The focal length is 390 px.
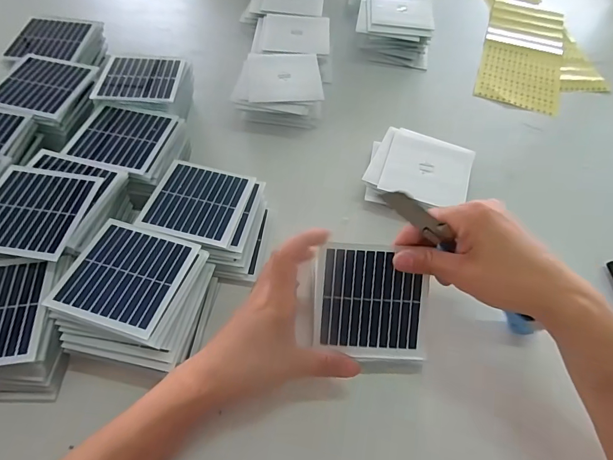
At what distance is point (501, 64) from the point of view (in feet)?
1.936

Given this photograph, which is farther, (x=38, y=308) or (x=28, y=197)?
(x=28, y=197)

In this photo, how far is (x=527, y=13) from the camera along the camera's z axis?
674mm

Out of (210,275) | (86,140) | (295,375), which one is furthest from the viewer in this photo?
(86,140)

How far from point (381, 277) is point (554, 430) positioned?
0.178 meters

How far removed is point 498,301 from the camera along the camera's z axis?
0.269m

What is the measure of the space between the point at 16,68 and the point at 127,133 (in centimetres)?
17.1

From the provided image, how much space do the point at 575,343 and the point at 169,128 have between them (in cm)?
40.7

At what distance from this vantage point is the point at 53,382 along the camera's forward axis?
0.300m

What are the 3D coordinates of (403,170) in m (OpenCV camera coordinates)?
(0.105, -0.065, 0.417)

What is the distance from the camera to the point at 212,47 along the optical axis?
0.591 meters

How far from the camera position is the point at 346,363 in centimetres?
29.2

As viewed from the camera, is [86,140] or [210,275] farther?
[86,140]

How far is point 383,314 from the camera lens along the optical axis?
1.022ft

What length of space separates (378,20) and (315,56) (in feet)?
0.404

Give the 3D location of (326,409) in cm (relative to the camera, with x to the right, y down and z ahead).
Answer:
(1.7, 14.9, 32.1)

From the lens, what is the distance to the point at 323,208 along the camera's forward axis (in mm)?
426

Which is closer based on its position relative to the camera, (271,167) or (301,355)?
(301,355)

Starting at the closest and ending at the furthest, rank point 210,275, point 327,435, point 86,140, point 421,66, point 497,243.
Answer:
point 497,243
point 327,435
point 210,275
point 86,140
point 421,66

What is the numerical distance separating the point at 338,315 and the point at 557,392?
0.187 metres

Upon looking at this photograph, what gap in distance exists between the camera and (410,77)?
1.831 ft

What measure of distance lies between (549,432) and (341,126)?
376mm

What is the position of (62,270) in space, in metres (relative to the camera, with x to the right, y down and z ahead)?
(-0.202, 0.034, 0.320)
